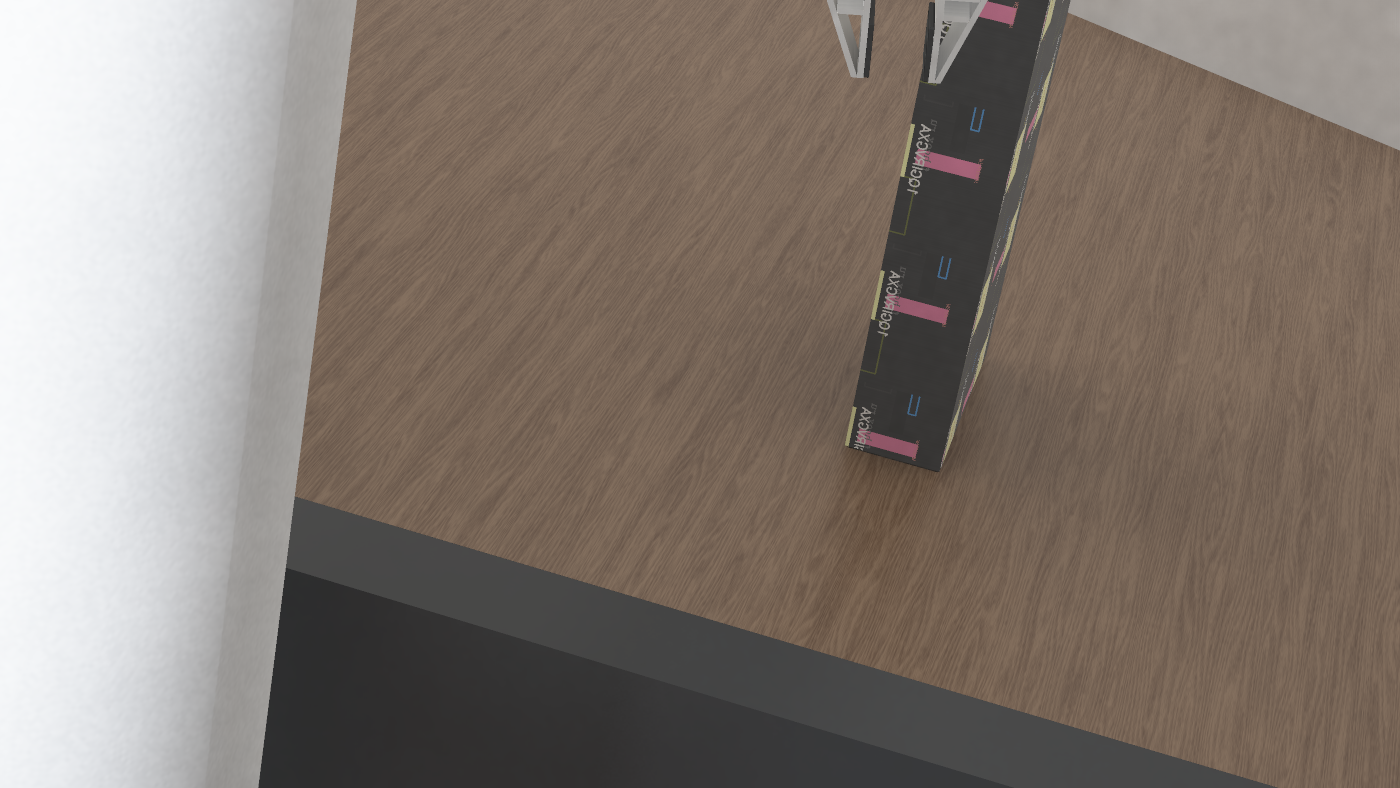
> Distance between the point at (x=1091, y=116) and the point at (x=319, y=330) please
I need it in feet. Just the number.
4.1
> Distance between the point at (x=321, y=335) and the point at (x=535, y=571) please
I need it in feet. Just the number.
6.8
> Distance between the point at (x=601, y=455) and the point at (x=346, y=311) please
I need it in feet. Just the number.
1.2
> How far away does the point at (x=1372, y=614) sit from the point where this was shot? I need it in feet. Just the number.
7.5
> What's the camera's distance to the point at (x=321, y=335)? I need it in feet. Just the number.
8.1
